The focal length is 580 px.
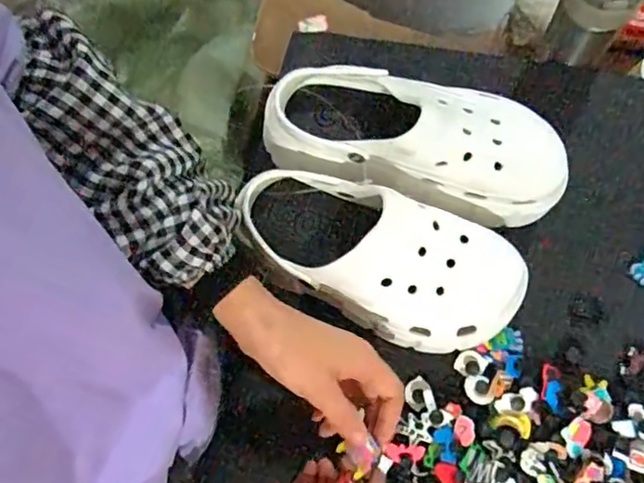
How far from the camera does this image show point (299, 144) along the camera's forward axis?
482 mm

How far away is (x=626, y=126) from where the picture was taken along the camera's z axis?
0.54m

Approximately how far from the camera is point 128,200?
0.35m

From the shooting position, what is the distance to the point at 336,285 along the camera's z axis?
43.9 centimetres

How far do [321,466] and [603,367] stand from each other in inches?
9.93

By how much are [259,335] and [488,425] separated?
208mm

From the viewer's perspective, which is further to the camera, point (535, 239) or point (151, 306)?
point (535, 239)

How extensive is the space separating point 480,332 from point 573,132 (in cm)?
23.3

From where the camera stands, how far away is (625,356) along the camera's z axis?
18.94 inches

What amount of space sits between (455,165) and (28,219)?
315 mm

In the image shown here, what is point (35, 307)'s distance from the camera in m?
0.26

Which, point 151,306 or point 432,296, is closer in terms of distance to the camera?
point 151,306

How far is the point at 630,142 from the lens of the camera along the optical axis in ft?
1.77

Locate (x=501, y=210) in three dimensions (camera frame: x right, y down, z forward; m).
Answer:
(0.152, -0.026, 0.487)

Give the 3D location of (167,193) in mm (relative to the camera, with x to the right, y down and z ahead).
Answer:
(-100, -31, 371)

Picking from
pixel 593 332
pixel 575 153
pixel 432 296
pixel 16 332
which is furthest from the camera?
pixel 575 153

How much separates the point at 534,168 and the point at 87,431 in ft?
1.22

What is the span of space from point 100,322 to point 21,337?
0.160 feet

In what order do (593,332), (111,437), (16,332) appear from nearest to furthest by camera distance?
(16,332)
(111,437)
(593,332)

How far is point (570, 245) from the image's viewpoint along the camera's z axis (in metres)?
0.52

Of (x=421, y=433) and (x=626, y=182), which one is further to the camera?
(x=626, y=182)

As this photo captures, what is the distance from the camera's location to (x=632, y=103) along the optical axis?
0.55 meters

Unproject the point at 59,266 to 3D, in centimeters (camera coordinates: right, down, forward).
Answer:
(-11.9, 1.1, 26.2)
